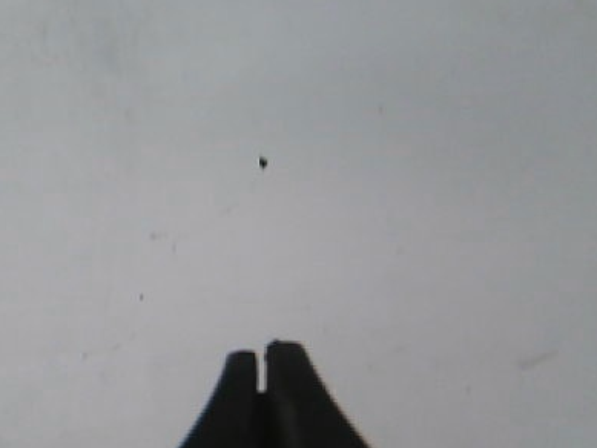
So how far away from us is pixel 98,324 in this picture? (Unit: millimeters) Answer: The depth is 310 mm.
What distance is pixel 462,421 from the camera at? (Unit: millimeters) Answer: Approximately 295 mm.
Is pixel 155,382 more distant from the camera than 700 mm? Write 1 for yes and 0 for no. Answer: 0
